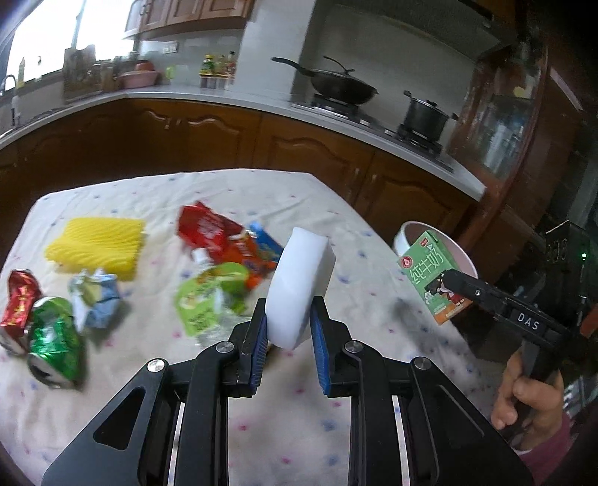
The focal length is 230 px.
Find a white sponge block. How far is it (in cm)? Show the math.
Pixel: (302, 276)
Endpoints: (272, 280), (313, 296)
Apparent size = sqrt((313 - 272)^2 + (296 - 280)^2) = 44 px
Actual size ≈ 2.0 cm
Distance = focal length * actual size / apparent size = 230 * 2.0 / 44 = 10.5 cm
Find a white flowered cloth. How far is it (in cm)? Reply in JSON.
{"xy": [289, 434], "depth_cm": 14.5}
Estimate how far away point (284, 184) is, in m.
0.46
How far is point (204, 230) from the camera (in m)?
0.25
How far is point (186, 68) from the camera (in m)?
1.06
